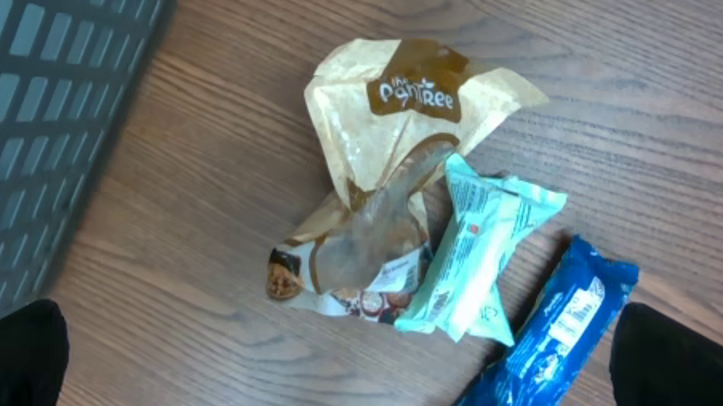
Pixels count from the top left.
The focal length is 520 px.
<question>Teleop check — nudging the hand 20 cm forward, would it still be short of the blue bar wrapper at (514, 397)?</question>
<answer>no</answer>
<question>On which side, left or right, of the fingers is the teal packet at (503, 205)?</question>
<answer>Right, judging by the image.</answer>
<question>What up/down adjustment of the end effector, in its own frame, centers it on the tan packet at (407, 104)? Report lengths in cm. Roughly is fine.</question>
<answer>Go 4 cm down.</answer>
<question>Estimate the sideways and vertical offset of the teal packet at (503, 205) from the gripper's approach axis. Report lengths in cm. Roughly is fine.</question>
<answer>Go 11 cm right and 11 cm down.</answer>
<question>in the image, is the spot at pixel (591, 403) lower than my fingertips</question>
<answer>Yes.</answer>
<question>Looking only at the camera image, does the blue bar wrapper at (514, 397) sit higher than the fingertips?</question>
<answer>No.</answer>
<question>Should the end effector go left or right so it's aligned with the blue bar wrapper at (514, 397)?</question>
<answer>It's right for the blue bar wrapper at (514, 397).</answer>
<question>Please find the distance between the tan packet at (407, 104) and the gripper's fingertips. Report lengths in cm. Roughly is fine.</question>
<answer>23 cm.</answer>
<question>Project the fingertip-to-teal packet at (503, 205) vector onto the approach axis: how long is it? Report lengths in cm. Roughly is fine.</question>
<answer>About 21 cm.</answer>
